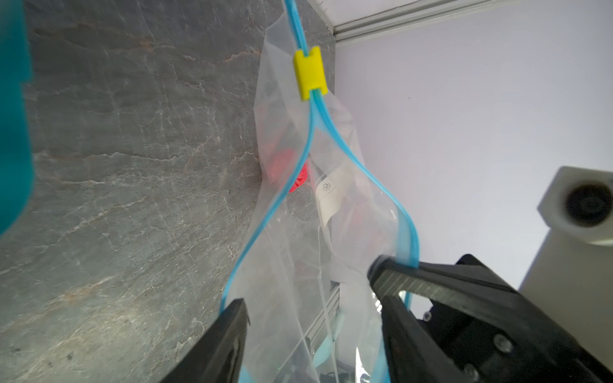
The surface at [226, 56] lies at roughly 11 in from the camera.
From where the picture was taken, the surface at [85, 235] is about 7 in away.
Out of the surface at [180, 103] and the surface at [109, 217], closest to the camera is the surface at [109, 217].
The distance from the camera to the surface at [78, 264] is 7 in.
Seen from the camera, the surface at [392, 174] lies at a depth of 24 in.
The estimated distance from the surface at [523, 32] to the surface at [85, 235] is 30 in.
